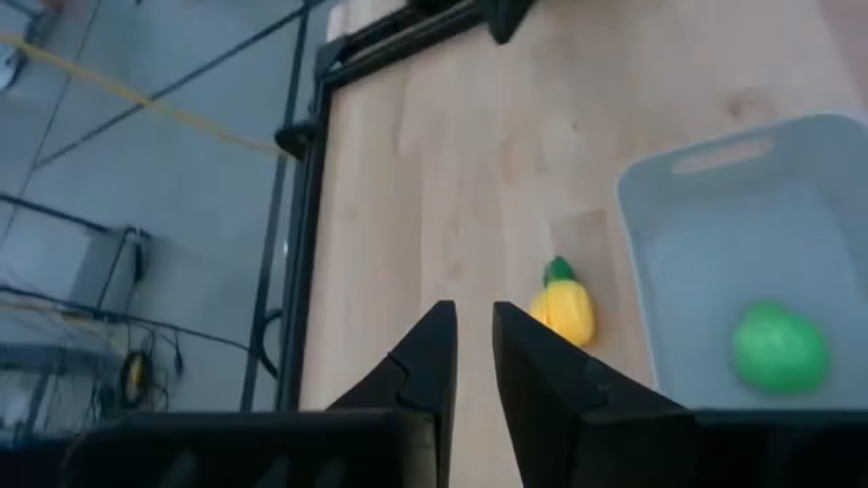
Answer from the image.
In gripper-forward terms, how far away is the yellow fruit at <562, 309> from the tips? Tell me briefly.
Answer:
Around 0.200 meters to go.
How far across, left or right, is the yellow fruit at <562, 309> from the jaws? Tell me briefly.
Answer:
Looks like 0.083 meters to the right.
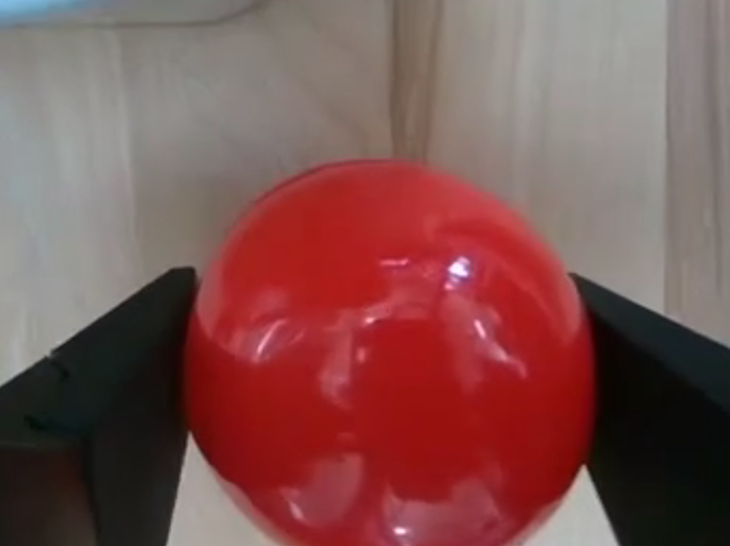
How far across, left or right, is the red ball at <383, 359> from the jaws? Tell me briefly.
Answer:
Looks like 0.004 meters to the left.
